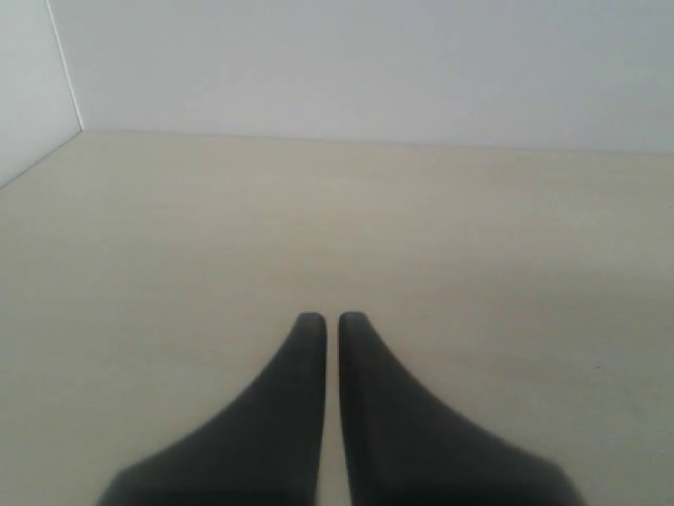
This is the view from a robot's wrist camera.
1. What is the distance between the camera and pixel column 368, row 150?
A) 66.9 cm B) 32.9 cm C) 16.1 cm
A
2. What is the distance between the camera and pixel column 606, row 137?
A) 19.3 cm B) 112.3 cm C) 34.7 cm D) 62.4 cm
D
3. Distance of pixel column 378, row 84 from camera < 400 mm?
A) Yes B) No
B
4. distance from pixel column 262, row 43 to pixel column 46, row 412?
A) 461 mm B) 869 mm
A
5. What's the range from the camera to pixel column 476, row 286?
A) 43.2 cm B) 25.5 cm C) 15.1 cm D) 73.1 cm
A
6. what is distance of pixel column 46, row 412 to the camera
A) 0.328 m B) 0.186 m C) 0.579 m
A
